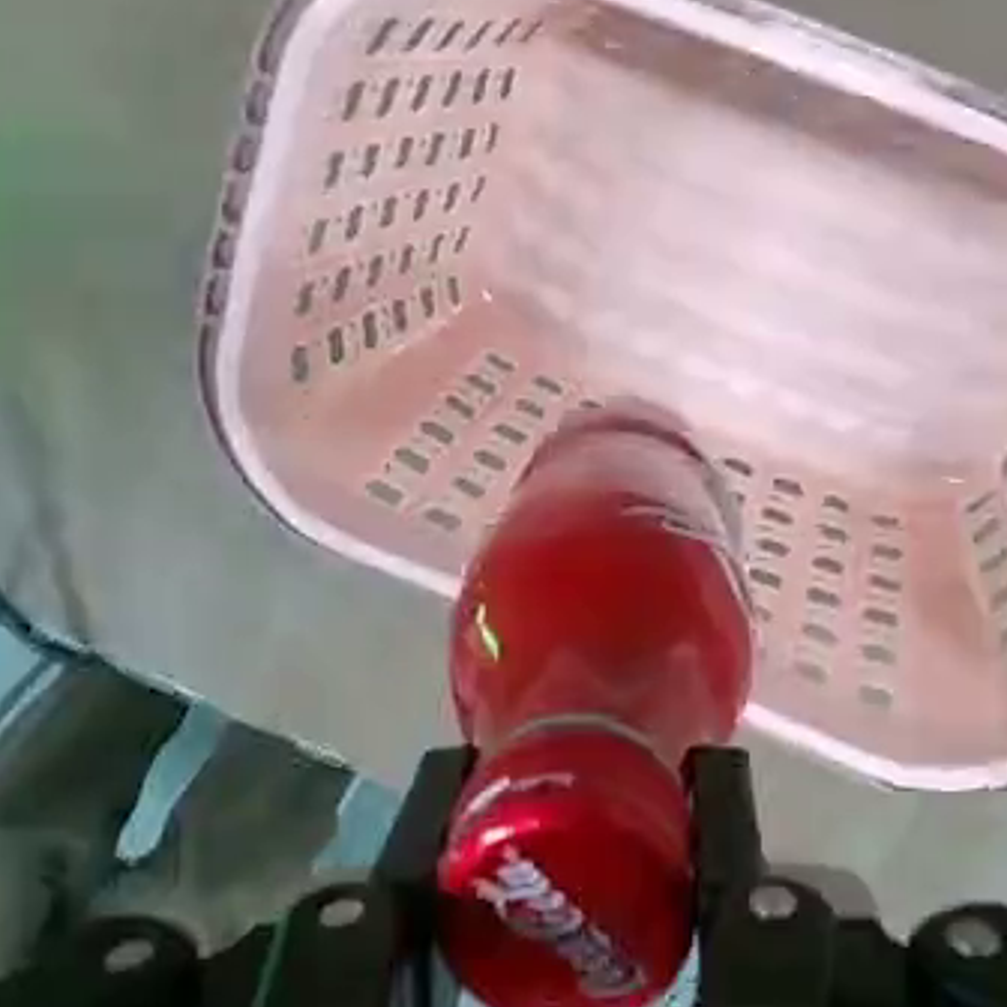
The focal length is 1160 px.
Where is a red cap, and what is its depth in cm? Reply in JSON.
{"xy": [570, 861], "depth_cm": 11.5}
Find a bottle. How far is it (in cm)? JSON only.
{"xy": [603, 630], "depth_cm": 16.5}
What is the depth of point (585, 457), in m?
0.215
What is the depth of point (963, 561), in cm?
46.0
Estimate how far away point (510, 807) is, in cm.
11.7
